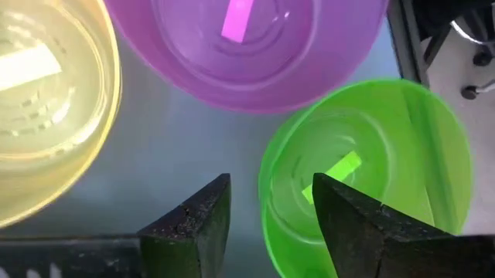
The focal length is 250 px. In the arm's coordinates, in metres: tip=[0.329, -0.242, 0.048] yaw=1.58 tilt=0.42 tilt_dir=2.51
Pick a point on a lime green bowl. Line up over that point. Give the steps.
Lime green bowl: at (379, 136)
Where the gripper would land: (258, 177)
Offset right in the picture ~ 0.073 m
Offset up in the picture ~ 0.021 m
Picture right, in the arm's axes = (cos(yaw), sin(yaw)) = (cos(1.58), sin(1.58)) = (-0.009, 1.000)
Picture up, in the arm's axes = (-sin(yaw), cos(yaw)) = (-1.000, -0.009)
Move = offset right * picture right + offset up * picture up = 0.073 * (-0.009, 1.000) + 0.021 * (-1.000, -0.009) = (-0.022, 0.073) m
New position = tip + move = (0.329, -0.242) + (-0.022, 0.073) = (0.307, -0.169) m
Distance to move = sqrt((-0.022)**2 + 0.073**2) = 0.076 m
Lined up already (within 0.02 m)? 0.076 >= 0.02, so no
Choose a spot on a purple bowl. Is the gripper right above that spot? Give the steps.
Purple bowl: at (257, 54)
Where the gripper would land: (258, 177)
Offset right in the picture ~ -0.001 m
Offset up in the picture ~ 0.064 m
Picture right, in the arm's axes = (cos(yaw), sin(yaw)) = (cos(1.58), sin(1.58)) = (-0.009, 1.000)
Picture up, in the arm's axes = (-sin(yaw), cos(yaw)) = (-1.000, -0.009)
Move = offset right * picture right + offset up * picture up = -0.001 * (-0.009, 1.000) + 0.064 * (-1.000, -0.009) = (-0.064, -0.002) m
New position = tip + move = (0.329, -0.242) + (-0.064, -0.002) = (0.265, -0.244) m
Distance to move = sqrt((-0.064)**2 + (-0.002)**2) = 0.064 m
Lined up (within 0.02 m)? 0.064 >= 0.02, so no
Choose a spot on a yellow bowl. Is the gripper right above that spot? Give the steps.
Yellow bowl: at (60, 62)
Where the gripper would land: (258, 177)
Offset right in the picture ~ -0.090 m
Offset up in the picture ~ 0.053 m
Picture right, in the arm's axes = (cos(yaw), sin(yaw)) = (cos(1.58), sin(1.58)) = (-0.009, 1.000)
Picture up, in the arm's axes = (-sin(yaw), cos(yaw)) = (-1.000, -0.009)
Move = offset right * picture right + offset up * picture up = -0.090 * (-0.009, 1.000) + 0.053 * (-1.000, -0.009) = (-0.052, -0.090) m
New position = tip + move = (0.329, -0.242) + (-0.052, -0.090) = (0.277, -0.332) m
Distance to move = sqrt((-0.052)**2 + (-0.090)**2) = 0.104 m
Lined up (within 0.02 m)? 0.104 >= 0.02, so no
